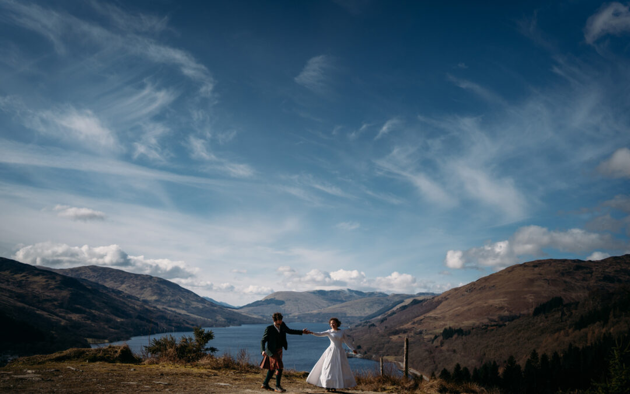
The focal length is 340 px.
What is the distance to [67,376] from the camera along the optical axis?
10484 millimetres

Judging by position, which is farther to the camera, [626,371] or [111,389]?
[626,371]

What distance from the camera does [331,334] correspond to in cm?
1227

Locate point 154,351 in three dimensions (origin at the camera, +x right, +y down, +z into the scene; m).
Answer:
(-8.19, 7.88, 17.28)

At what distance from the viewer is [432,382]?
15.7 metres

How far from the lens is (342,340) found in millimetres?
12492

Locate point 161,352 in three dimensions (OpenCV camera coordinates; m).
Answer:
(-7.75, 7.85, 17.16)

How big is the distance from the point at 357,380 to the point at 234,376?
5.55 m

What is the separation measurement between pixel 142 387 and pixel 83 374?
2.83m

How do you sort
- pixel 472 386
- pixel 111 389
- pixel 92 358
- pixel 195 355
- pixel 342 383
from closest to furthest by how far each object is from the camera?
pixel 111 389
pixel 342 383
pixel 92 358
pixel 195 355
pixel 472 386

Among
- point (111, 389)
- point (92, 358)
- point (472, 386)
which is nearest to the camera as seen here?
point (111, 389)

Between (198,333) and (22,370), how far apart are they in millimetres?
8206

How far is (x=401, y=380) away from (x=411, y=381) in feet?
2.05

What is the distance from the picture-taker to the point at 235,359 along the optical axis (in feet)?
56.4

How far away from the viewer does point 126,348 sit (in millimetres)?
15867

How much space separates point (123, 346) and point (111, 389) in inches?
314

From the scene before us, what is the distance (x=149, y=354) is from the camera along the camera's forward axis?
17.1m

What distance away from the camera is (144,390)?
955 cm

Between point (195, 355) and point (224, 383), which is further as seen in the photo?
point (195, 355)

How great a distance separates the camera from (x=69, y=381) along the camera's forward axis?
9.77 m

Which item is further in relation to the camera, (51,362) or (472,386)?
(472,386)

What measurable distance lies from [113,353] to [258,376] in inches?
267

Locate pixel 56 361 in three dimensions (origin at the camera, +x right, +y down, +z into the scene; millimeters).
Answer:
(-10424, 6643, 13695)
